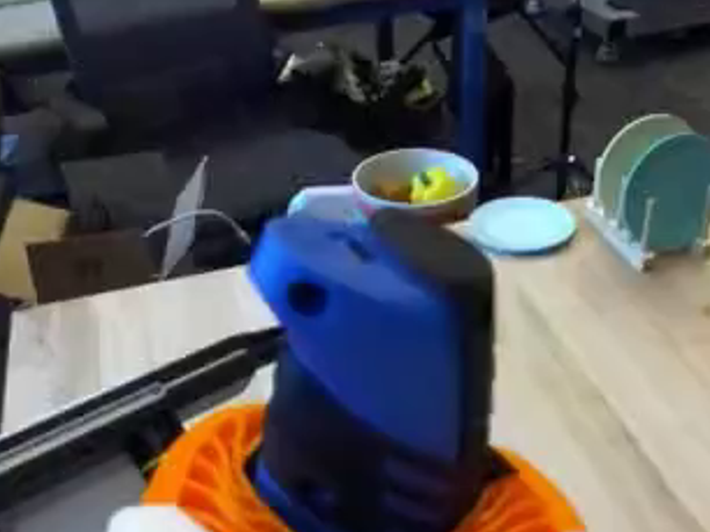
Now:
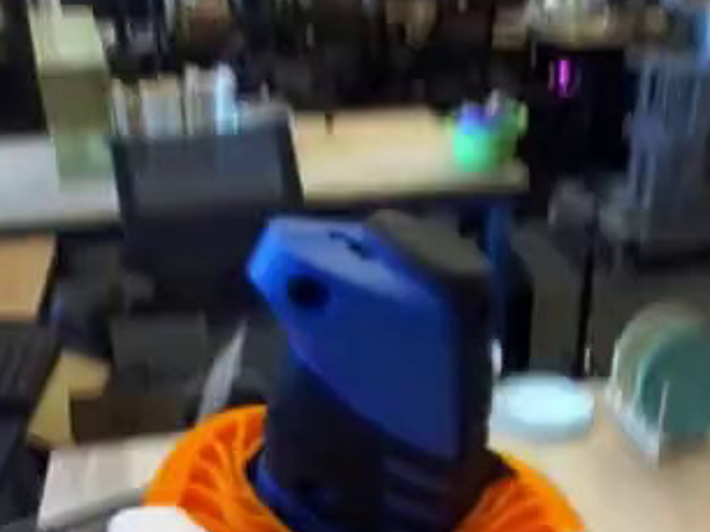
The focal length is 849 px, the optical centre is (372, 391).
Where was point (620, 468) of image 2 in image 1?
[603, 280]
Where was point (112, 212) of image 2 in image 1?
[53, 37]
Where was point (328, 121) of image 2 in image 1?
out of view
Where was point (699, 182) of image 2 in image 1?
out of view
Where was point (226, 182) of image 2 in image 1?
out of view
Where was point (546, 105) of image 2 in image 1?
out of view
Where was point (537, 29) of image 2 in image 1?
out of view
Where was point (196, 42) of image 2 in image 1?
out of view
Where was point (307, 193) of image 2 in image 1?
out of view
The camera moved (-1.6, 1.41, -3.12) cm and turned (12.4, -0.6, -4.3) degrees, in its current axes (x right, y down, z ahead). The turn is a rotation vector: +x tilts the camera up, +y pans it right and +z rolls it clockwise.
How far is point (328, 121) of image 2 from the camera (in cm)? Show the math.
In image 1: out of view, so can't triangulate
Depth by eye ≈ 297.6 cm
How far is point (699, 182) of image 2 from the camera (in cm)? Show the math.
In image 1: out of view, so can't triangulate
Depth by eye ≈ 406.9 cm
